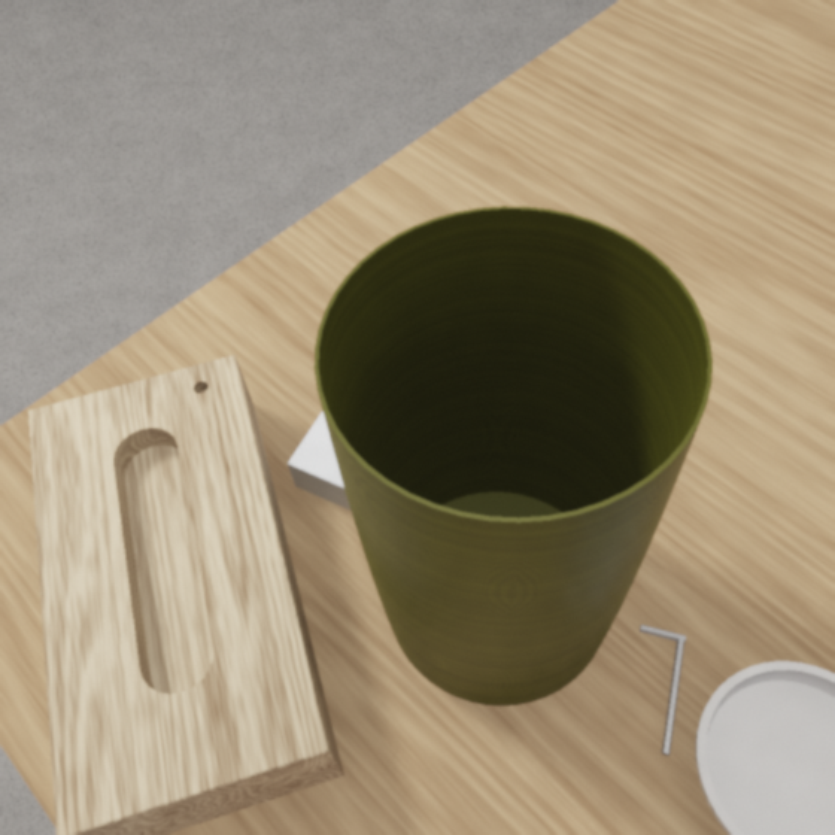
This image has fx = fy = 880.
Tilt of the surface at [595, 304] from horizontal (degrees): 89
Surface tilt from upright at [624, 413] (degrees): 1
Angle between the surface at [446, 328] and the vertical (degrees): 1
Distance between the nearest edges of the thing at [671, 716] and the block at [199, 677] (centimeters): 11.5
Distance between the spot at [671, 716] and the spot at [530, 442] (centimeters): 11.4
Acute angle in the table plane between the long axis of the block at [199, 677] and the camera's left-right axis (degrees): 73
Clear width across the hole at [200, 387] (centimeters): 0.6
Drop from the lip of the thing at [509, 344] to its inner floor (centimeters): 15.9
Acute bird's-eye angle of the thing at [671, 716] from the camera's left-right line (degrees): 74
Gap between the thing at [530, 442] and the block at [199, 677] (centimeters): 3.0
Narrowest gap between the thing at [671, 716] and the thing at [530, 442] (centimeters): 1.2
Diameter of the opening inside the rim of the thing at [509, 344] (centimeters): 9.6
